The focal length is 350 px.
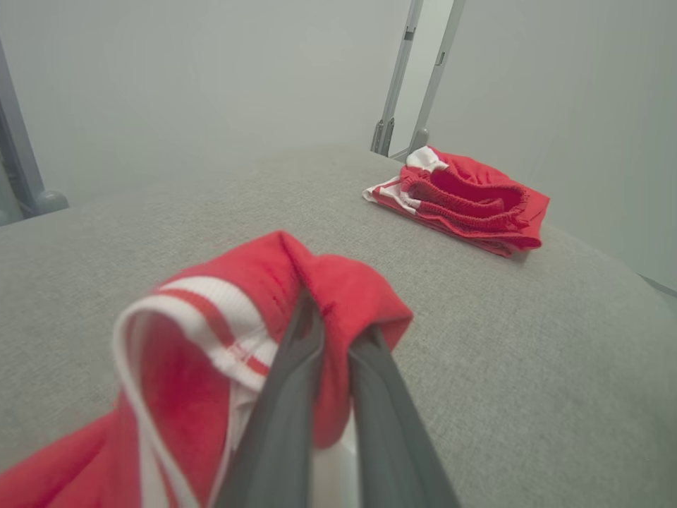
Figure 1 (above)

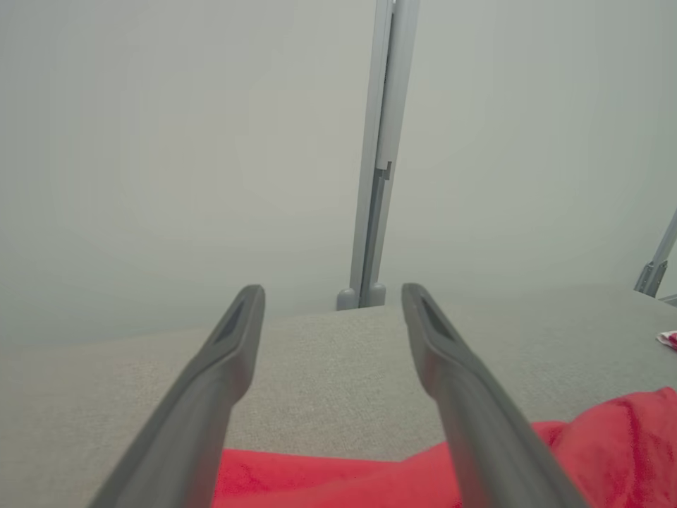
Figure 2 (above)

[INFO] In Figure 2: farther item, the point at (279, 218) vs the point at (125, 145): the point at (279, 218)
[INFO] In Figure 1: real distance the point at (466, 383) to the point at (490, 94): 38 inches
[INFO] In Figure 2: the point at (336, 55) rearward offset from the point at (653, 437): 14 inches
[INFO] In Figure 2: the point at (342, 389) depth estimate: 11 inches
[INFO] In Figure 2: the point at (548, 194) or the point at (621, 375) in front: the point at (621, 375)
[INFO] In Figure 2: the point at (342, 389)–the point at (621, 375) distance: 11 inches
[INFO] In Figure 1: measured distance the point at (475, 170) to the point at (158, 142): 21 inches
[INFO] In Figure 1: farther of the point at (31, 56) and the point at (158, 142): the point at (158, 142)
